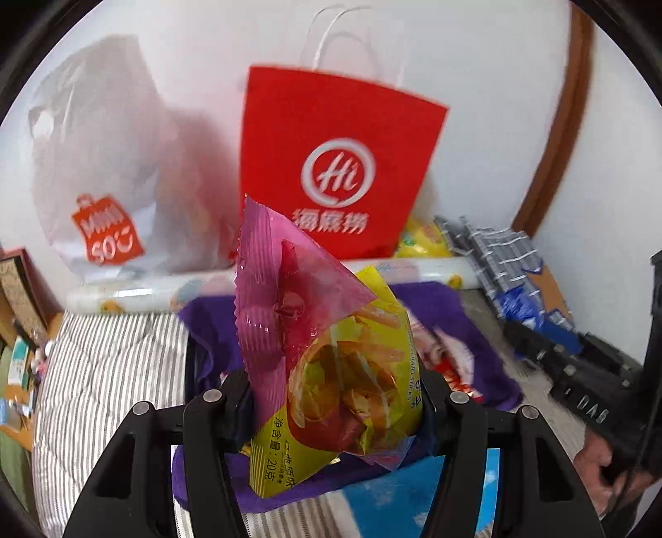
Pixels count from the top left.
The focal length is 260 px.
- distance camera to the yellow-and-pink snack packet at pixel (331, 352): 72 millimeters.
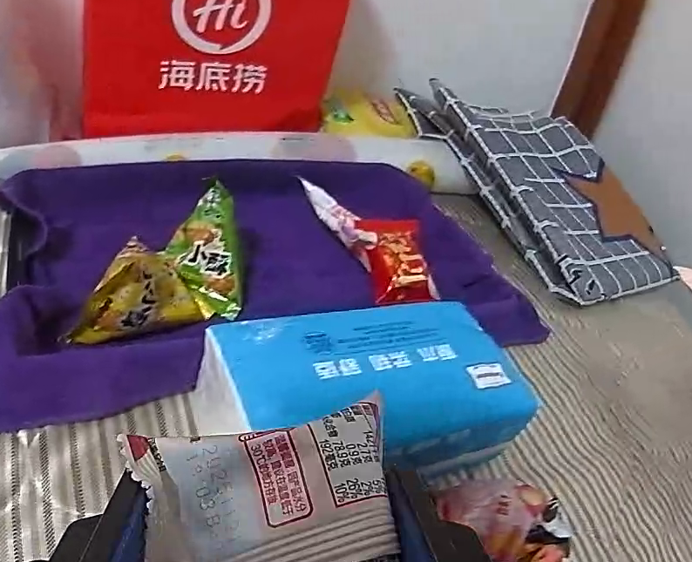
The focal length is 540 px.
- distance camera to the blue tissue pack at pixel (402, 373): 252 millimeters.
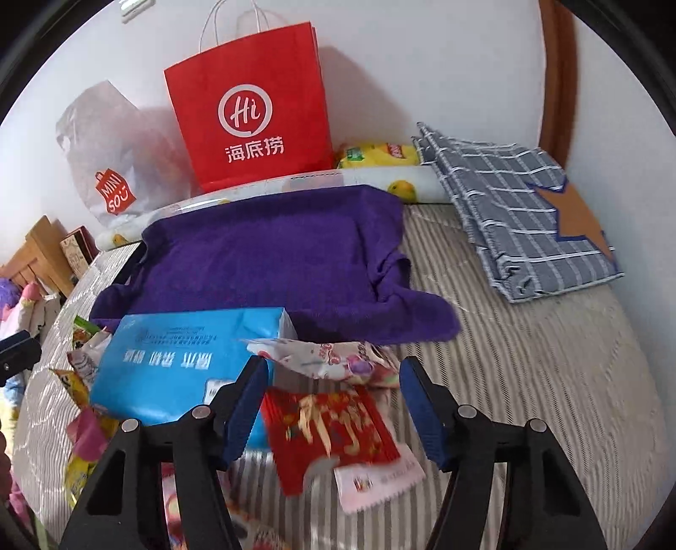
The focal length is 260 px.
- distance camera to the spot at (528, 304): 204 millimeters.
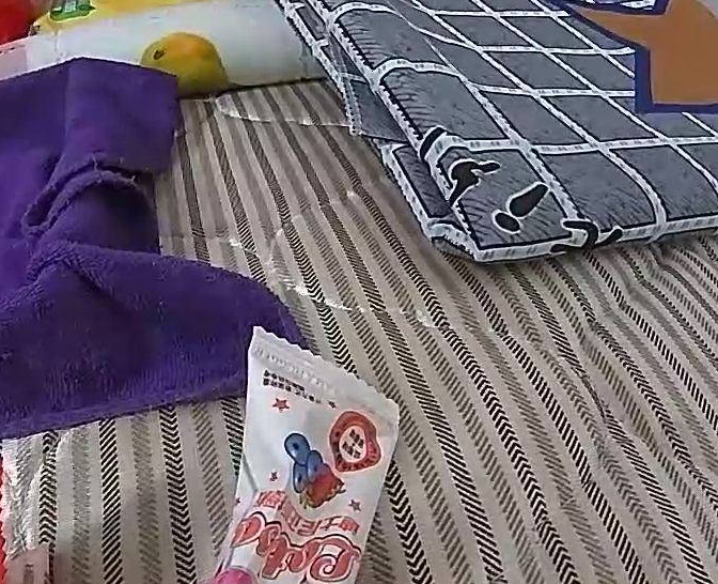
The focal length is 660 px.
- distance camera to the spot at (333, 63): 274 millimeters.
